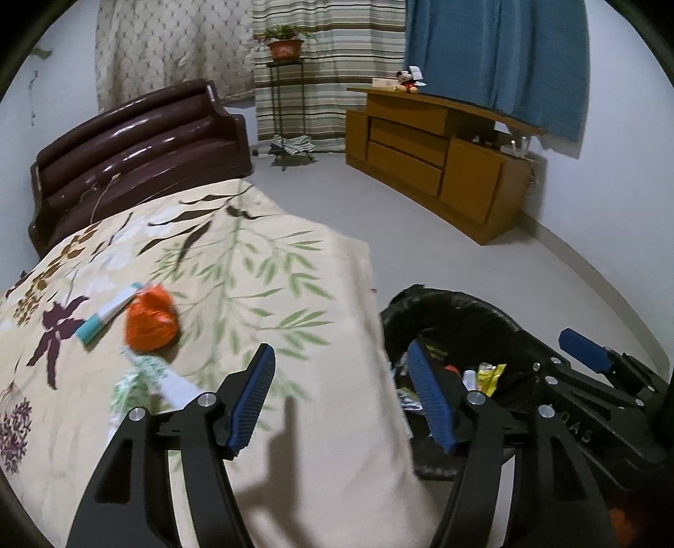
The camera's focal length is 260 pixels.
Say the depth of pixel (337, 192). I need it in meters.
1.64
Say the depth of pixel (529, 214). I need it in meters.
1.32
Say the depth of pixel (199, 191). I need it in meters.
0.38
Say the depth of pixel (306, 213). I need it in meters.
1.45
